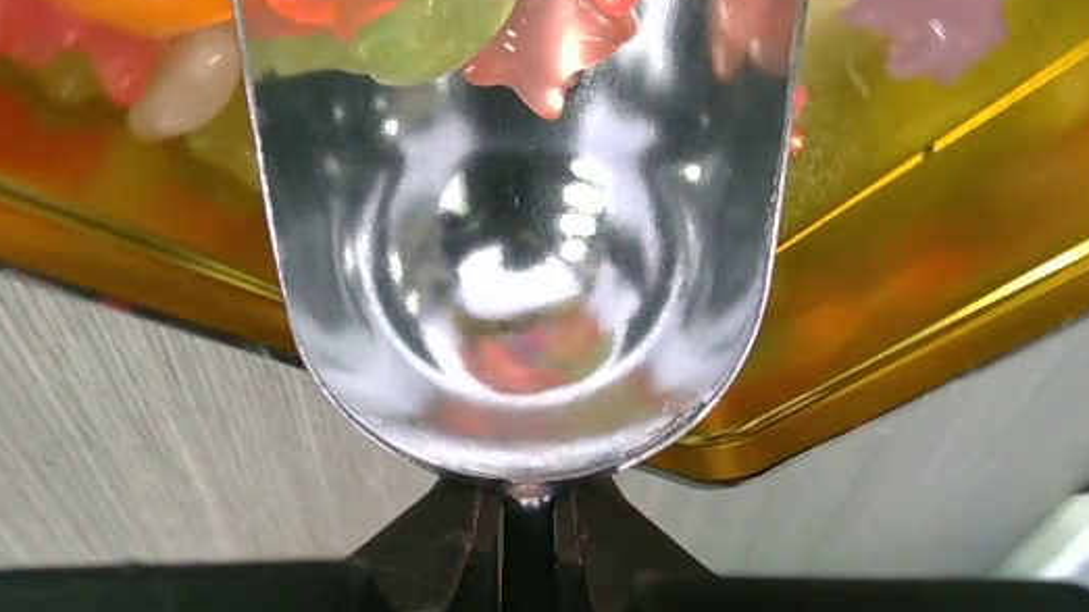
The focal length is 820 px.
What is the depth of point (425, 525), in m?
0.089
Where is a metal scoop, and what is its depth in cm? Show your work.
Position in the image: (525, 294)
Edge pixels: (268, 205), (772, 250)
Span in the image = √((772 - 268)² + (250 - 205)²) = 506 px
True span ≈ 6.1 cm
Depth = focal length × true span / span in the image = 820 × 6.1 / 506 = 9.9 cm
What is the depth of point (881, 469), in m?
0.334
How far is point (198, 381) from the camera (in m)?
0.184
